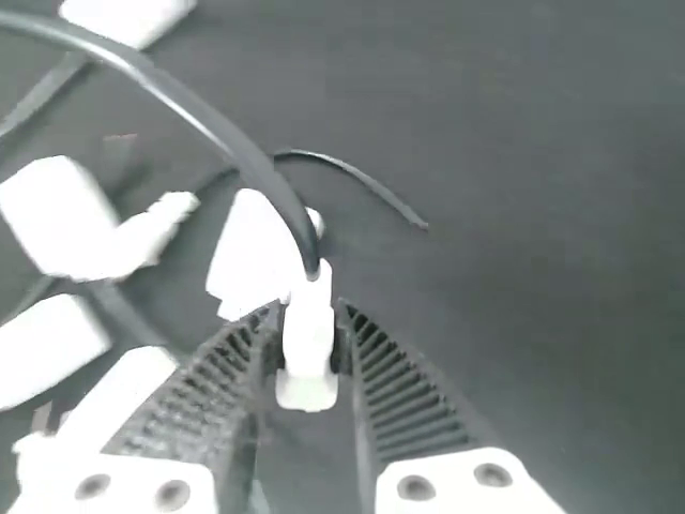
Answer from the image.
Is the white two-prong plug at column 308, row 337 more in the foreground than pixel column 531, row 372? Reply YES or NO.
YES
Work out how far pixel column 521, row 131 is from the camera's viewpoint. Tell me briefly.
Close to 22.2 centimeters.
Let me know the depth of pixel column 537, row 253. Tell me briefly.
I'd say 21.0 centimeters.
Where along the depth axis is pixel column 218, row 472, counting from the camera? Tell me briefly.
Its depth is about 7.7 centimeters.
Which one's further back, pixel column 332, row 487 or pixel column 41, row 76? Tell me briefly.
The farther one is pixel column 41, row 76.
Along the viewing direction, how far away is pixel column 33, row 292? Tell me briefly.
Looks like 23.1 centimeters.
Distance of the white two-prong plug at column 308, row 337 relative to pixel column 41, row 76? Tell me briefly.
Approximately 23.3 centimeters.
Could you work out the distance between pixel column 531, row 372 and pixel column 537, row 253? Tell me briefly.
Best guess: 5.0 centimeters.
